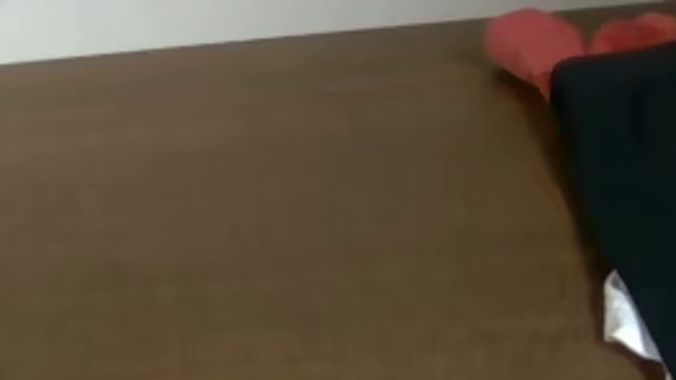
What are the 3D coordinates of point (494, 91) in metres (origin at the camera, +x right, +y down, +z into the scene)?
(0.095, -0.064, 0.562)

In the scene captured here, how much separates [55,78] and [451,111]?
27.1 centimetres

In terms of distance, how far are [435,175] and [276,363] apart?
16.7cm

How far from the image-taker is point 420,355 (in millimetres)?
357

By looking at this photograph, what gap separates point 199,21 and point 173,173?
0.626 ft

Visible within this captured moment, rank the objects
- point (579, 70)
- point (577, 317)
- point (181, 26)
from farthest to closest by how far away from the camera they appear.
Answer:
point (181, 26) → point (579, 70) → point (577, 317)

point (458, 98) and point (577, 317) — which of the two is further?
point (458, 98)

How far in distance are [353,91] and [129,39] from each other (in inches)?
7.07

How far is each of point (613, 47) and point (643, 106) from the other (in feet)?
0.23

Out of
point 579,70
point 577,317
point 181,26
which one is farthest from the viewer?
point 181,26

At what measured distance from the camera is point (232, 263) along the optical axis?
15.77 inches

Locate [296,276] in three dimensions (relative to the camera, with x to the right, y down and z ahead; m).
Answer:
(-0.021, 0.040, 0.396)

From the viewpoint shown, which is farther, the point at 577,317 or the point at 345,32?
the point at 345,32

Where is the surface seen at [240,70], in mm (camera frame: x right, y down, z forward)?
(-69, -84, 587)

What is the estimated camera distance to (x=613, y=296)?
1.254ft

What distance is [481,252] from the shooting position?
418mm

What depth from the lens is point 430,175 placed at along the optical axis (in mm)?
475

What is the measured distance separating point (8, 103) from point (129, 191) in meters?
0.15

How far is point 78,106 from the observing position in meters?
0.54

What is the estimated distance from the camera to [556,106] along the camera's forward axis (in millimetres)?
514

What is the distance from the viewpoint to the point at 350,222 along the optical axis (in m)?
0.43

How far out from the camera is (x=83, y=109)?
533 millimetres
